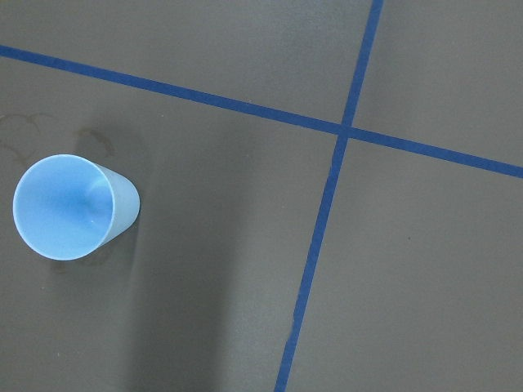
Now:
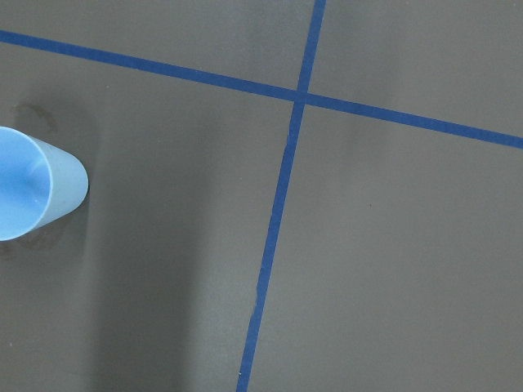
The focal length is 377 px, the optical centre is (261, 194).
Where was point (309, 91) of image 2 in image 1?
[353, 126]
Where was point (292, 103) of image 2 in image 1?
[336, 136]
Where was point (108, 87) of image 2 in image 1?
[162, 116]
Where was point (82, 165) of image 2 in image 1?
[135, 188]
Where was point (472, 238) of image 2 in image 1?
[510, 275]
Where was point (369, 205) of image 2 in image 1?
[408, 238]
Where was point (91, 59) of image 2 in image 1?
[148, 89]
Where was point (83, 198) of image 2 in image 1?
[134, 219]
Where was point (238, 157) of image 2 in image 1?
[282, 186]
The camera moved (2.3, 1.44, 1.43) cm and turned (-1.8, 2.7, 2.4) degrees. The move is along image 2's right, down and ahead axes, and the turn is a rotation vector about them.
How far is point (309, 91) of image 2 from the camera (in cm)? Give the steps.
Same point in image 1: (353, 126)
Lens distortion: small
Without the rotation = (353, 126) rotated by (1.8, -2.7, -2.4) degrees = (332, 111)
Parallax in x = 332 - 309 = 23 px
Pixels from centre = 332 - 261 = 71 px
Depth = (focal length × move right - pixels from centre × move ahead) / parallax = (377 × 2.3 - 71 × 1.43) / 23 = (867.1 - 101.53) / 23 = 765.57 / 23 = 33.3 cm
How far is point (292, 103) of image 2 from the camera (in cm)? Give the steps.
Same point in image 1: (336, 136)
Lens distortion: small
Without the rotation = (336, 136) rotated by (1.8, -2.7, -2.4) degrees = (315, 122)
Parallax in x = 315 - 292 = 23 px
Pixels from centre = 315 - 261 = 54 px
Depth = (focal length × move right - pixels from centre × move ahead) / parallax = (377 × 2.3 - 54 × 1.43) / 23 = (867.1 - 77.22) / 23 = 789.88 / 23 = 34.3 cm
